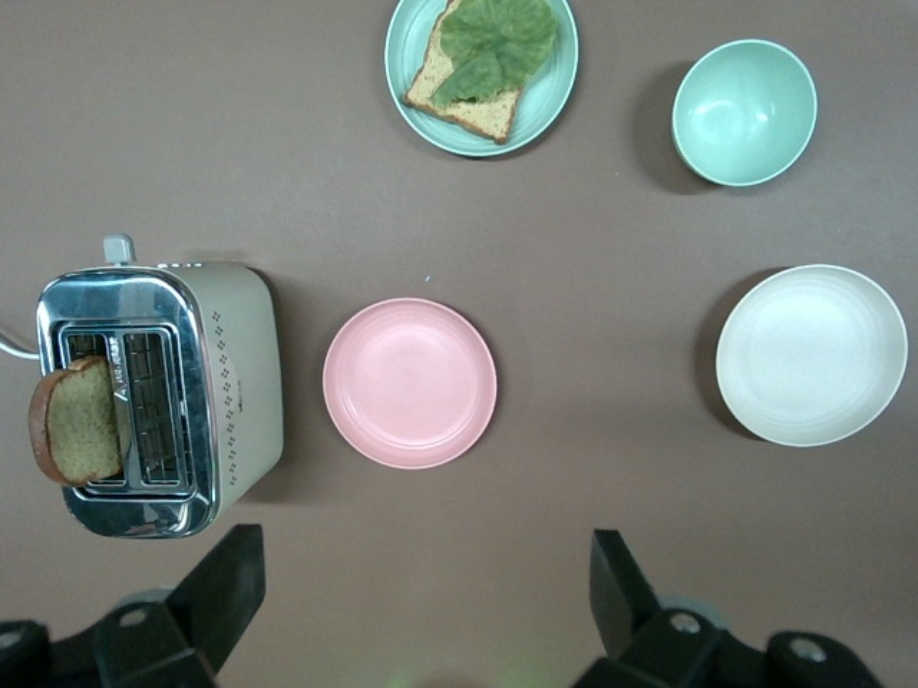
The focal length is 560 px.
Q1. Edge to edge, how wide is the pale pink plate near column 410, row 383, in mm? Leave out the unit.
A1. 199

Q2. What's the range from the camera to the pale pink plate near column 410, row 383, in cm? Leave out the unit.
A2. 64.8

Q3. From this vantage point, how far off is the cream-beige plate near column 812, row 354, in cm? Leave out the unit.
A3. 60.0

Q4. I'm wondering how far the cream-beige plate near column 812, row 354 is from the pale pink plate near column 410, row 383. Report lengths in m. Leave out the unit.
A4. 0.444

